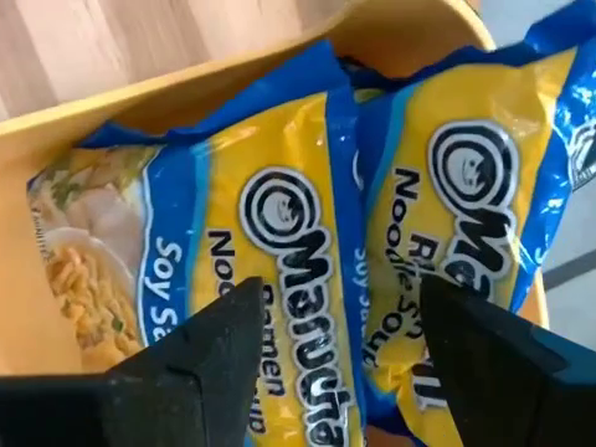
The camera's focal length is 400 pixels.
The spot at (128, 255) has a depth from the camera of 119 mm.
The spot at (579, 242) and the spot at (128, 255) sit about 1595 mm from each other.
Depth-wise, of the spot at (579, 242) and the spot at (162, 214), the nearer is the spot at (162, 214).
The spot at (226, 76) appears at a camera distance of 122 mm.
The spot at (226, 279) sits 109 mm from the camera.
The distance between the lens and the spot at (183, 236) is 110 mm.
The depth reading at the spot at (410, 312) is 104 mm.
